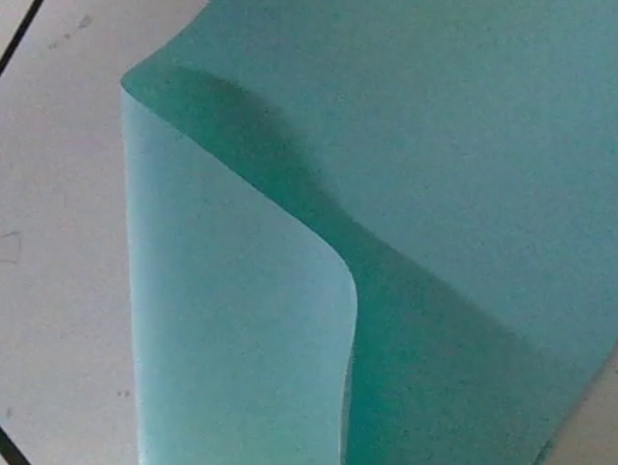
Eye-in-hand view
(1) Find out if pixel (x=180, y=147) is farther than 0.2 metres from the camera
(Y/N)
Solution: N
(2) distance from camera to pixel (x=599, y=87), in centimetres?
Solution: Around 9.8 centimetres.
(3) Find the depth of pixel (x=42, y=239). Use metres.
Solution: That's 0.147 metres.
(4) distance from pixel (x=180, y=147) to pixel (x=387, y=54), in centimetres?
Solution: Estimated: 4.2 centimetres.
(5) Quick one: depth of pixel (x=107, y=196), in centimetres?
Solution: It's about 14.1 centimetres away.
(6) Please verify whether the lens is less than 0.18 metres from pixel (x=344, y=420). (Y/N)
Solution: Y
